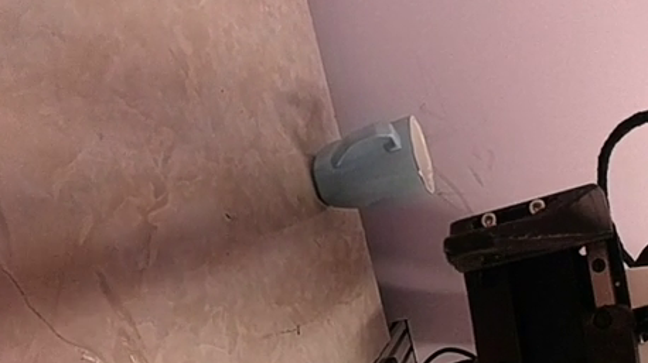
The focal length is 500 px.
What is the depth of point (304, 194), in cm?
48.6
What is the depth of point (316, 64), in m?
0.598
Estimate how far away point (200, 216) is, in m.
0.314
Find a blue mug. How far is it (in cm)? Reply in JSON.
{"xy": [378, 163], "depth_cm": 47.6}
